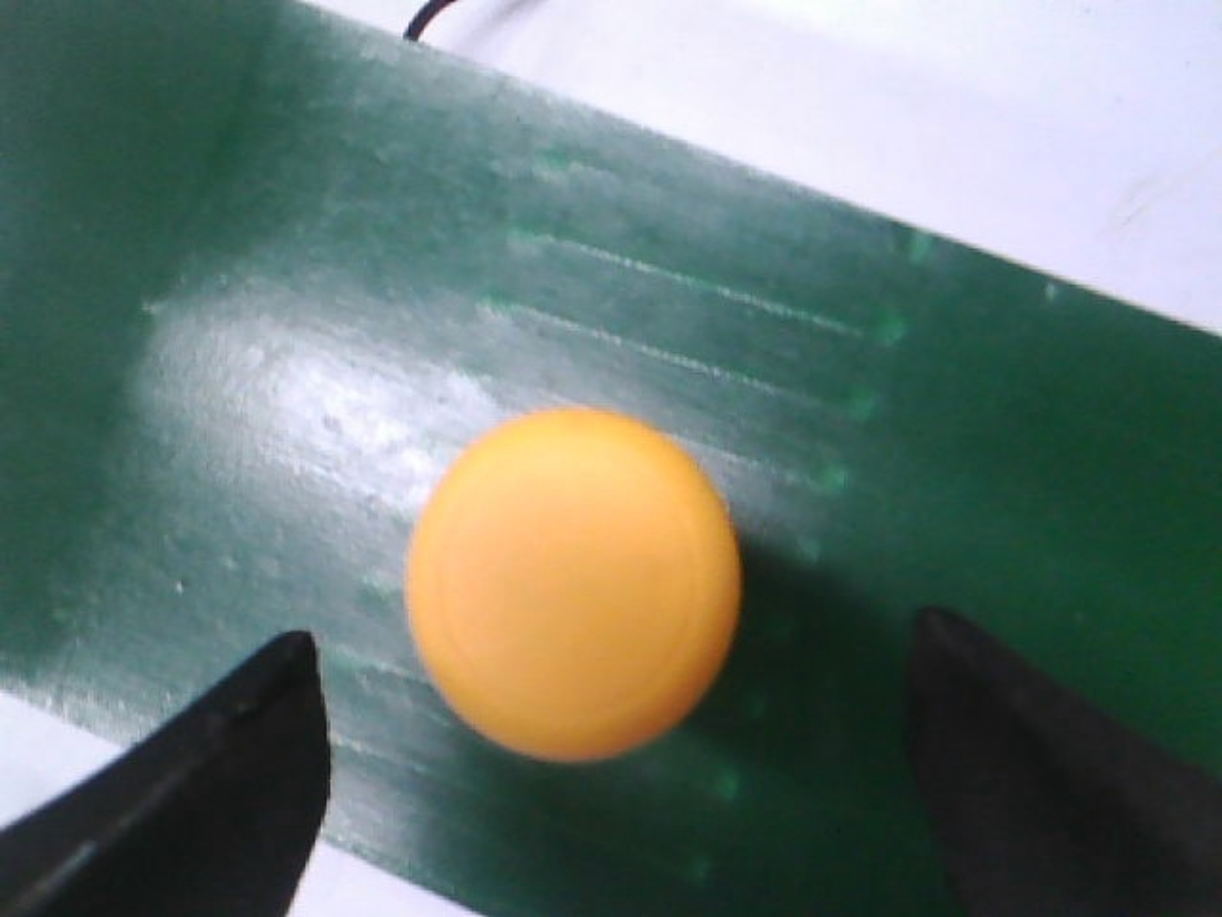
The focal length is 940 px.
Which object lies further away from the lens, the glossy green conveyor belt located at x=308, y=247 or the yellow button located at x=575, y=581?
My answer is the glossy green conveyor belt.
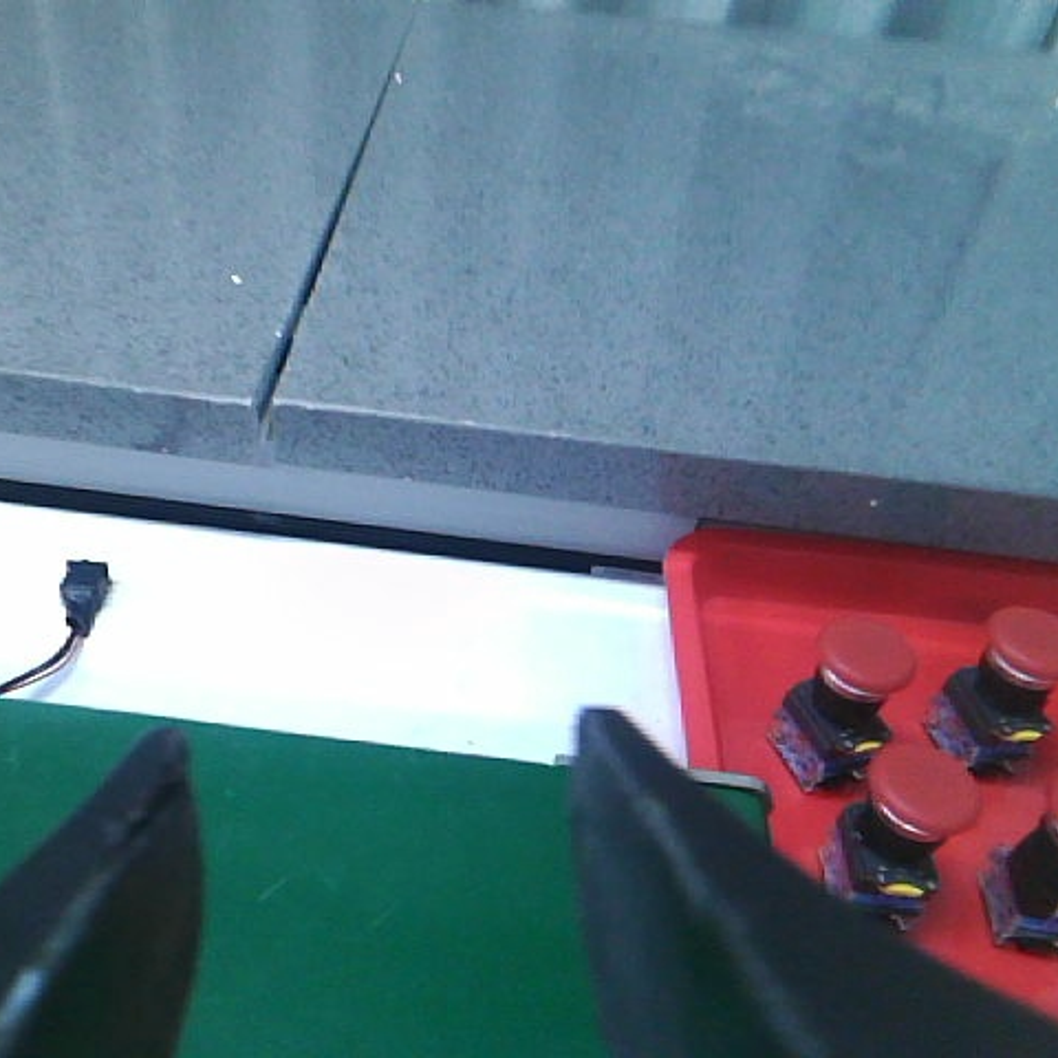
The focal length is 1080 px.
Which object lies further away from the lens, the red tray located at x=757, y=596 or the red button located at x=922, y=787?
My answer is the red tray.
